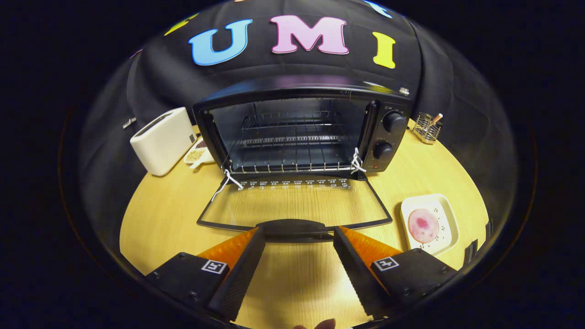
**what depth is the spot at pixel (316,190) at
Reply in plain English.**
About 28.6cm from the camera.

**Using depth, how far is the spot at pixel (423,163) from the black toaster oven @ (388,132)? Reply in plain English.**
24.2cm or so.

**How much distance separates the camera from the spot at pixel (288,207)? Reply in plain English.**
Somewhere near 26.2cm.

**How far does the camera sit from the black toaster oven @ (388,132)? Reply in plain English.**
Close to 21.3cm.

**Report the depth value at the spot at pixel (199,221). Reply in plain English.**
It's 23.5cm away.

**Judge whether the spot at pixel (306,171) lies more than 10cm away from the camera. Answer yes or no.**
yes

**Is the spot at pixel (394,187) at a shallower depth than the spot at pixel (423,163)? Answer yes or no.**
yes

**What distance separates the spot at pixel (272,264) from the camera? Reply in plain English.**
Roughly 18.0cm.

